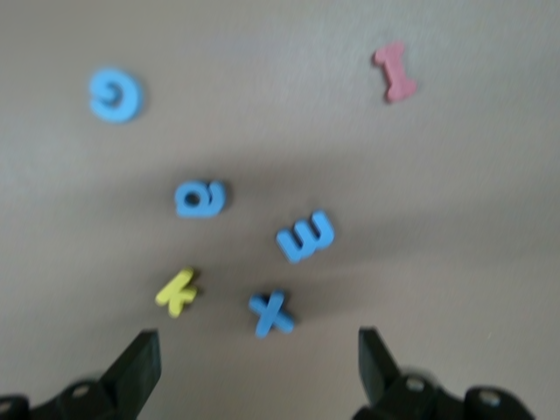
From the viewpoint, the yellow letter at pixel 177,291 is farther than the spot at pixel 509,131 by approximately 0.04 m.
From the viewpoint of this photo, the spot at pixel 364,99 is 0.21 m away.
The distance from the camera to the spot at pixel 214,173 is 0.23 m.
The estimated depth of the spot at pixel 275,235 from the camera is 0.24 m.
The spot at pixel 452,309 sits 0.25 m from the camera.
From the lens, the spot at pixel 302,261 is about 0.25 m away.
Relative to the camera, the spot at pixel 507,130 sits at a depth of 0.21 m.
